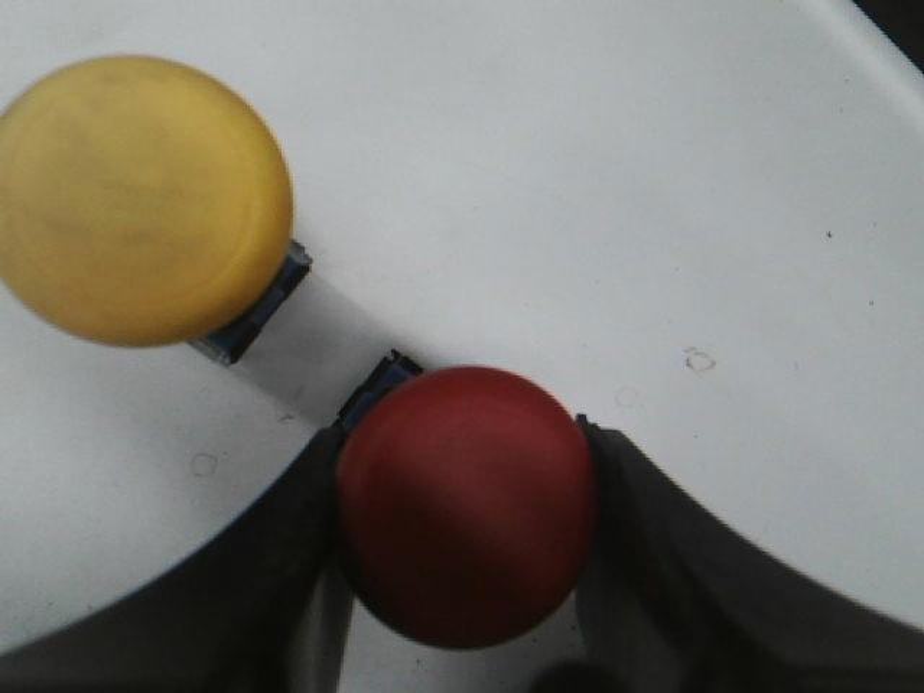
Q1. Is the width of the red button at (467, 491) under 4.7 cm? (yes/no)
A1. yes

Q2. Relative to the yellow button at (146, 188), where is the red button at (467, 491) along the camera's left/right, up/down and forward/back axes? Report lengths in centimetres. Count right and down and forward as positive.
A2. 4.1, 4.0, 0.7

